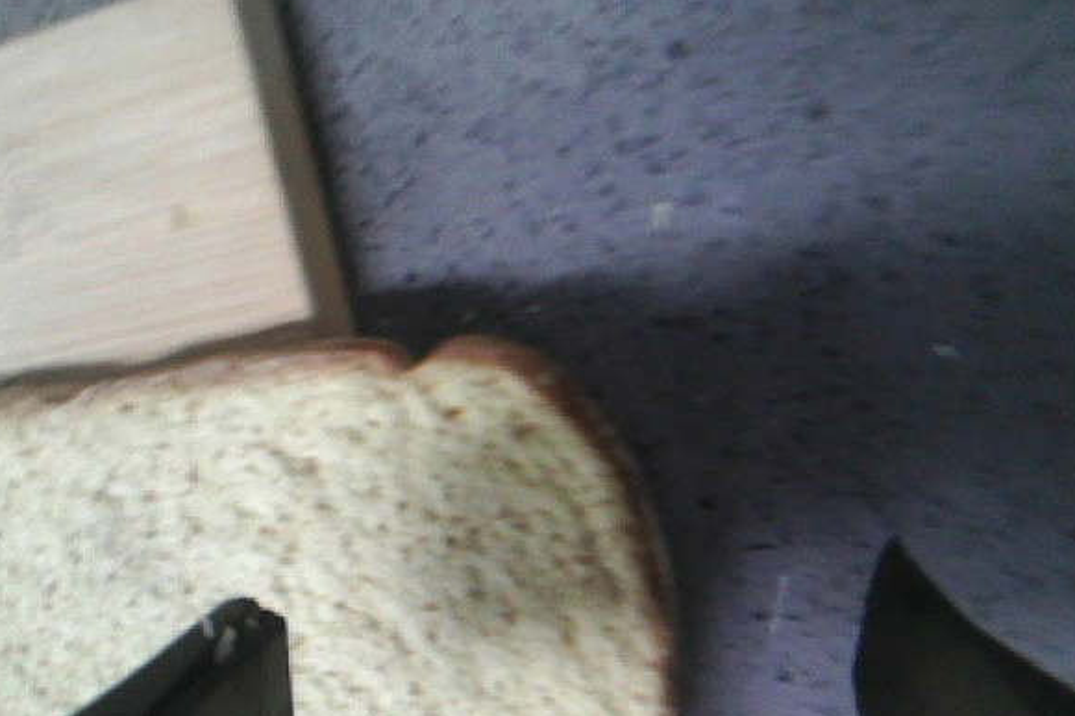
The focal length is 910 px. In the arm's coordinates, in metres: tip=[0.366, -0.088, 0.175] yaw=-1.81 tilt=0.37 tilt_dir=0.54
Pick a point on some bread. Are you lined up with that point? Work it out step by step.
Bread: pixel (441, 520)
Where the gripper would land: (628, 576)
Offset right in the picture ≈ -0.032 m
Offset up in the picture ≈ 0.009 m
Picture right, in the arm's axes = (cos(yaw), sin(yaw)) = (cos(-1.81), sin(-1.81)) = (-0.237, -0.972)
Picture up, in the arm's axes = (-sin(yaw), cos(yaw)) = (0.972, -0.237)
Move = offset right * picture right + offset up * picture up = -0.032 * (-0.237, -0.972) + 0.009 * (0.972, -0.237) = (0.016, 0.029) m
New position = tip + move = (0.366, -0.088) + (0.016, 0.029) = (0.382, -0.059) m
Length of the move = sqrt(0.016^2 + 0.029^2) = 0.033 m
Lined up (within 0.02 m)? 0.033 >= 0.02, so no
